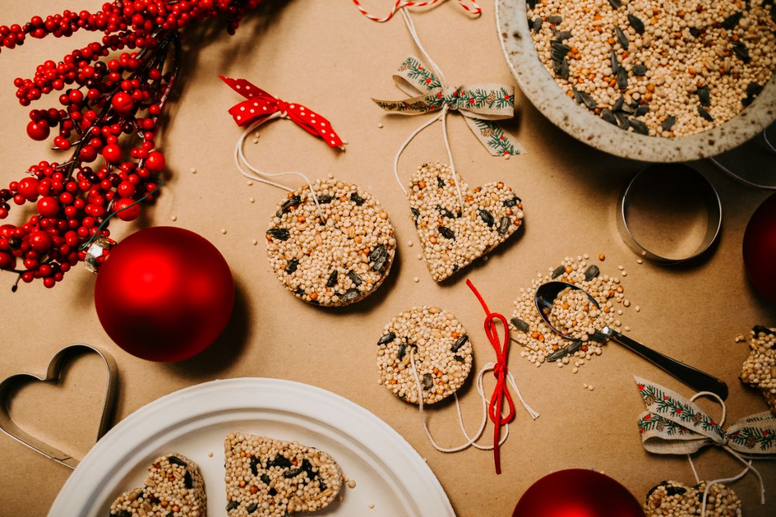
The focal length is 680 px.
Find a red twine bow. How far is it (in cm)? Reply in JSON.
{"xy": [497, 374], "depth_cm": 41.3}
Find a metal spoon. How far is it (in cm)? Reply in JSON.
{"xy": [633, 345], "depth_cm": 41.2}
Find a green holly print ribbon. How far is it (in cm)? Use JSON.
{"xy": [460, 101], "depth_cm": 41.7}
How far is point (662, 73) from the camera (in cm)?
37.4
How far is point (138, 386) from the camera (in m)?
0.426
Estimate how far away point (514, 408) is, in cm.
41.5
